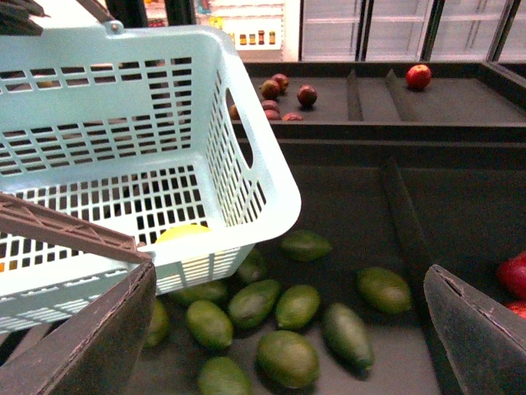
how much do we shift the wrist sideways to center the fingers on the fruit bin near x=117, y=137
Options: left by 0.213 m | right by 0.213 m
left by 0.213 m
Give the along-axis distance from the fingertip plane to the fruit bin near x=117, y=137.
Options: 0.611 m | 1.026 m | 0.363 m | 0.216 m
0.363 m
